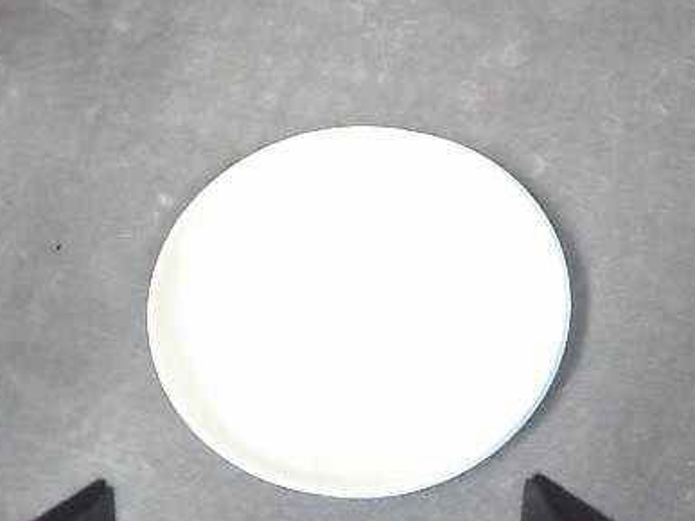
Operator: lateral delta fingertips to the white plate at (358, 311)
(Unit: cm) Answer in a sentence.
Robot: The horizontal offset in the image from the tool tip to the white plate at (358, 311) is 2.1 centimetres to the right.
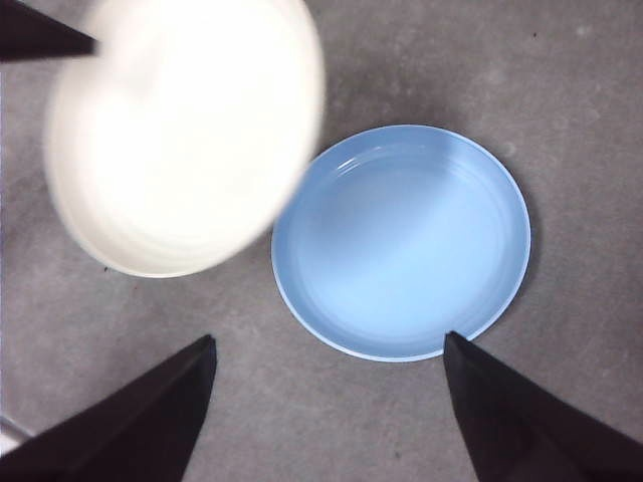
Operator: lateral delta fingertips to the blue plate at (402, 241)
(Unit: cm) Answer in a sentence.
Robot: The horizontal offset in the image from the tool tip to the blue plate at (402, 241) is 5.9 centimetres to the right.
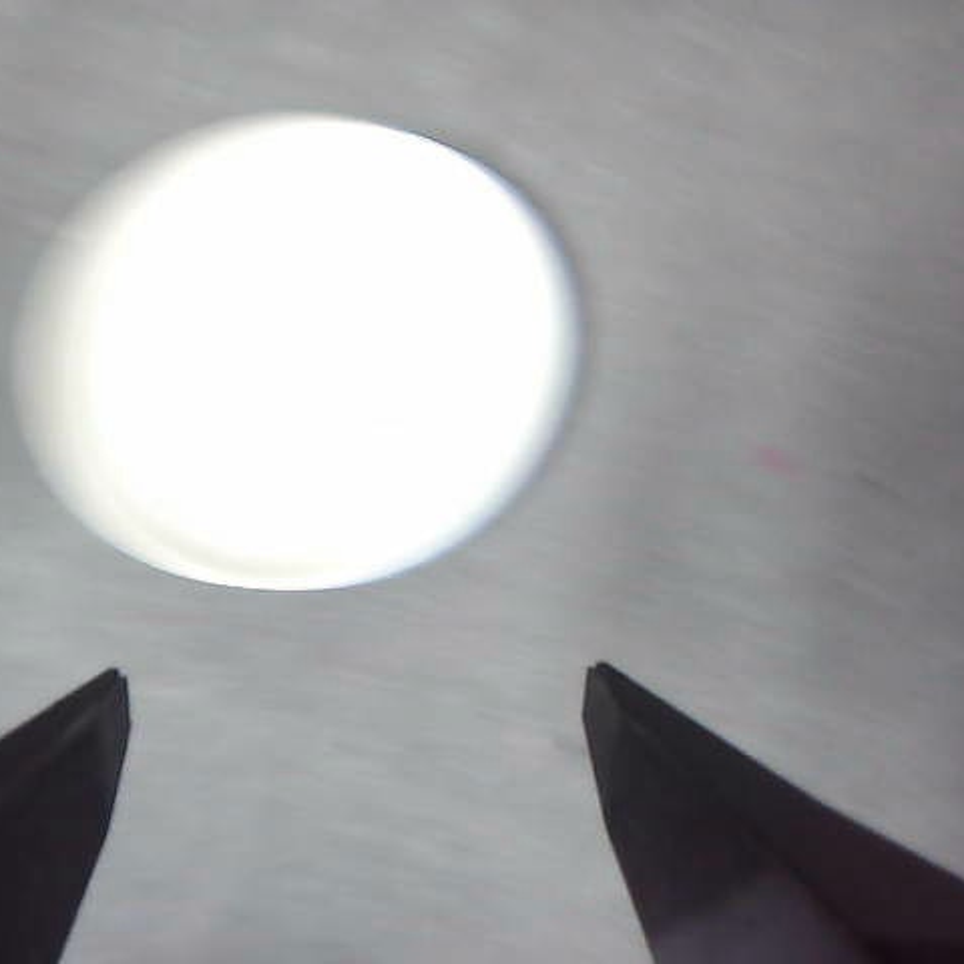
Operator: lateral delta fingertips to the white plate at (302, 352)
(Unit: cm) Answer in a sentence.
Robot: The horizontal offset in the image from the tool tip to the white plate at (302, 352) is 2.3 centimetres to the left.
